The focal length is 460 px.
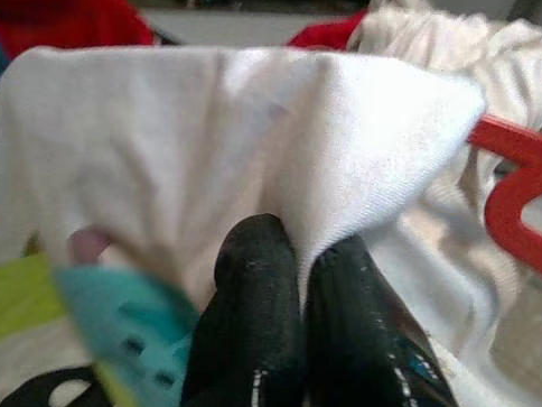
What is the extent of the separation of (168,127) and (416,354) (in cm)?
8.6

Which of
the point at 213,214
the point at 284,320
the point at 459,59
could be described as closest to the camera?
the point at 284,320

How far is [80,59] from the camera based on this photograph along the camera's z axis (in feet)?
0.401

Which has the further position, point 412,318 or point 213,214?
point 213,214

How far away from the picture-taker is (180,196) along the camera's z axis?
0.399ft

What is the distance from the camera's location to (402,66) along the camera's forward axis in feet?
0.316

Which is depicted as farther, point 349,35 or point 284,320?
point 349,35

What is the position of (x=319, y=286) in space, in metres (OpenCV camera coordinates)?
(0.007, 0.013, 0.070)

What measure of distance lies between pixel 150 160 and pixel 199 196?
1.9 cm

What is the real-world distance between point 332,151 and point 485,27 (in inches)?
20.53

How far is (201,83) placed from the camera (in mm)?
113

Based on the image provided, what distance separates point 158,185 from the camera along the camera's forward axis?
0.125m

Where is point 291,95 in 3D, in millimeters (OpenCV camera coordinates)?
(4, -22, 92)

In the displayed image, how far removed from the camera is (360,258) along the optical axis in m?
0.072

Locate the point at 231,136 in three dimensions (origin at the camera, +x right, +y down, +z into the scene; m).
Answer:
(-0.010, -0.016, 0.112)

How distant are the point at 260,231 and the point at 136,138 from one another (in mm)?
64

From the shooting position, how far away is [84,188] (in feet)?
0.444

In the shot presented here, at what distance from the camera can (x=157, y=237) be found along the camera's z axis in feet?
0.408

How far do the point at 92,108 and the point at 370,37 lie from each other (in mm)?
452

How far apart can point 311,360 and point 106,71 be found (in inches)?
3.66

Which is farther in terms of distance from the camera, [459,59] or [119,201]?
[459,59]

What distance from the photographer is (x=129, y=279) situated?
0.127 metres

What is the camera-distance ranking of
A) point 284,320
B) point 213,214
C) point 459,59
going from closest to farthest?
point 284,320 < point 213,214 < point 459,59
